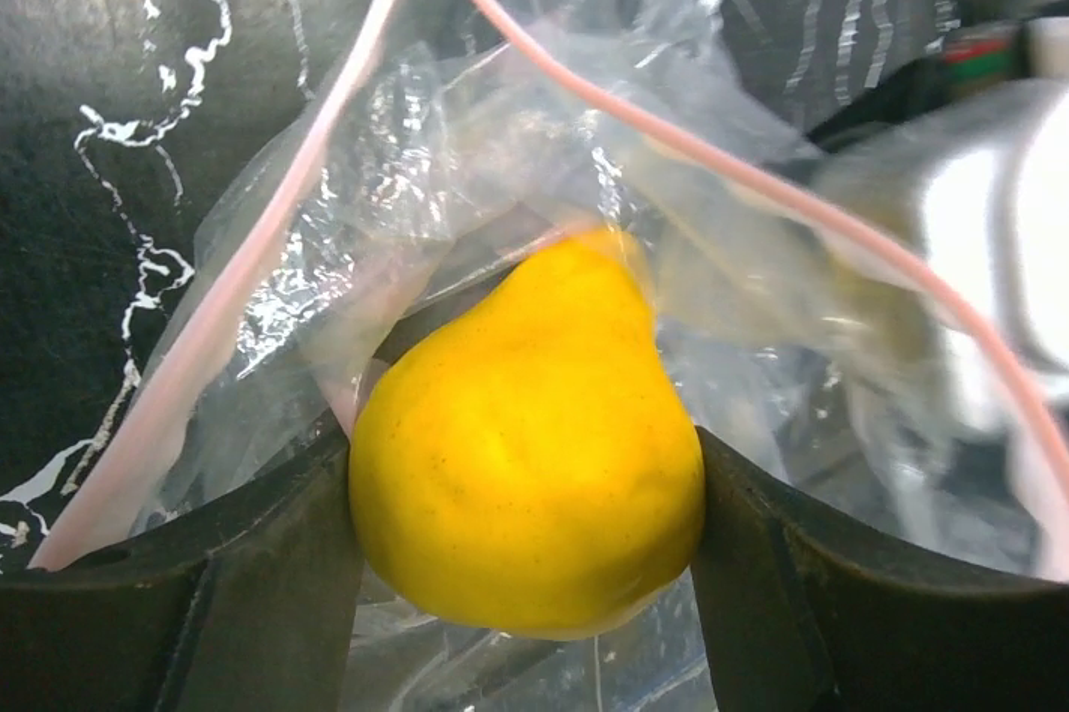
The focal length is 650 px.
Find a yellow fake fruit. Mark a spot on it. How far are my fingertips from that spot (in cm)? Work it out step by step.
Where the fingertips would meet: pixel (527, 435), depth: about 14.9 cm
Yellow fake fruit: pixel (529, 464), depth: about 10.7 cm
Forward = object depth - fingertip depth = 10.7 - 14.9 = -4.2 cm
Right of the fingertips: about 0.1 cm
Down from the fingertips: about 0.0 cm
Straight-line distance = sqrt(forward^2 + right^2 + down^2) = sqrt((-4.2)^2 + 0.1^2 + 0.0^2) = 4.2 cm
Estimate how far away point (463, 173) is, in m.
0.179
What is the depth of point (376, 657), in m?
0.232
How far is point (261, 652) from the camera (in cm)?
7.9
